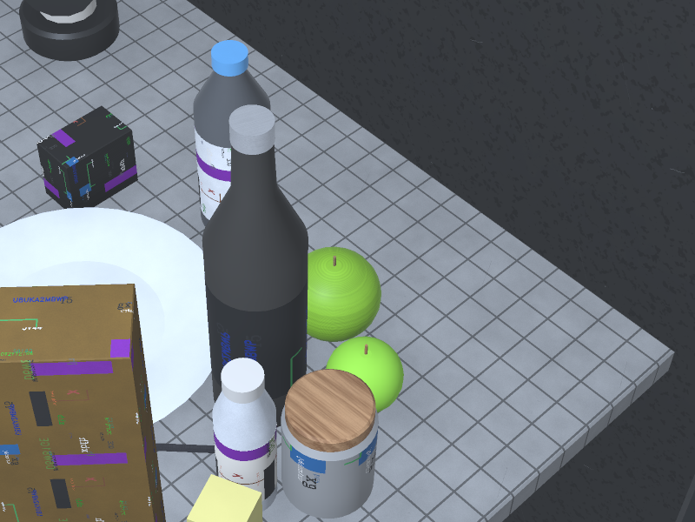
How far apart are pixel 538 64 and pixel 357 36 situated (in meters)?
0.265

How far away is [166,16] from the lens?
1437 millimetres

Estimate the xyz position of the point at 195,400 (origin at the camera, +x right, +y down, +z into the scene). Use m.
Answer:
(-0.124, 0.113, 1.115)

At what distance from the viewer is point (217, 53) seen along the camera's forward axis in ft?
3.642

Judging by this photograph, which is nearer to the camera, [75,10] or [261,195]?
[261,195]

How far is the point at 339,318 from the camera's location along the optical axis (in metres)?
1.112

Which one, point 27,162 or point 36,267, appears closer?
point 36,267

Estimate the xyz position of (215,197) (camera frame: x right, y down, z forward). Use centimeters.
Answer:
(-11.6, -5.6, 119.7)

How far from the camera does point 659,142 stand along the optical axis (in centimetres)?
124.5

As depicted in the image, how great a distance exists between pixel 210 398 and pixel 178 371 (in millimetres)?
34

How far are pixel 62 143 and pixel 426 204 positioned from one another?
0.334 meters

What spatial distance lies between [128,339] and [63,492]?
151 millimetres

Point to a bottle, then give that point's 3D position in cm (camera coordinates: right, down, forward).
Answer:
[256,264], at (-6.3, 0.3, 95.4)

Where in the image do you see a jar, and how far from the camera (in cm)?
(328, 443), 96.9 cm

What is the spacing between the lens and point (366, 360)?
107.5 cm

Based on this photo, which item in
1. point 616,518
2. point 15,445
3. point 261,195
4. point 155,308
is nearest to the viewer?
point 15,445

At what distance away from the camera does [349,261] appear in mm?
1124

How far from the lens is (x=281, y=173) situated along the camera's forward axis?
1.290m

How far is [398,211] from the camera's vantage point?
126.2 centimetres
